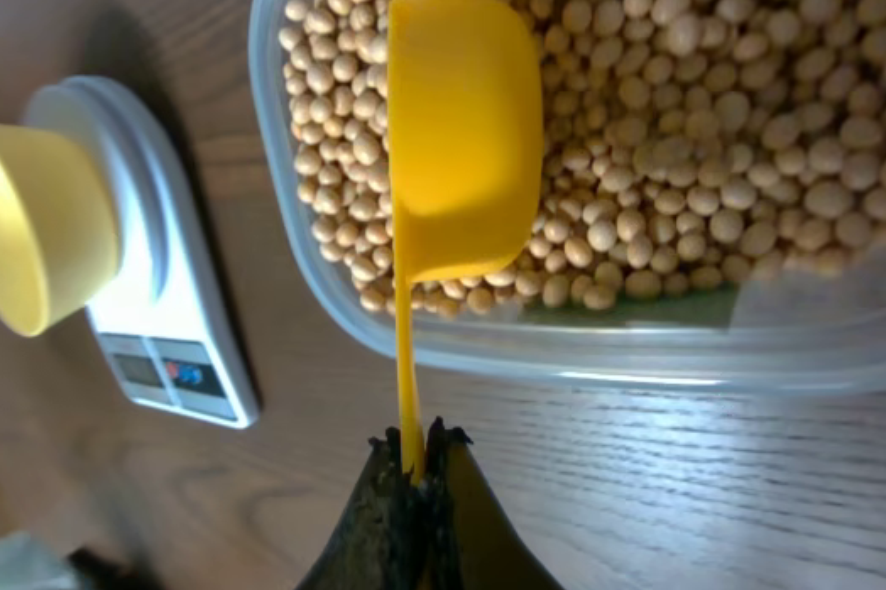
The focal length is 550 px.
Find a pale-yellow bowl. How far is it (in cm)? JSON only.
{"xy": [21, 183], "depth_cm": 25.6}
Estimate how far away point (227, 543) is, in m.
0.431
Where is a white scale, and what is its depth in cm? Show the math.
Location: (159, 315)
Edges: (81, 76), (193, 416)
Span in the image = √((193 - 81)² + (416 - 76)²) = 358 px
True span ≈ 21.6 cm
Depth = focal length · true span / span in the image = 550 · 21.6 / 358 = 33.2 cm
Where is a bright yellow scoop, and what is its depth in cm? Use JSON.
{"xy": [464, 75], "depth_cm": 10.4}
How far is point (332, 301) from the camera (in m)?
0.158
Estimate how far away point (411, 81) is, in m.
0.102
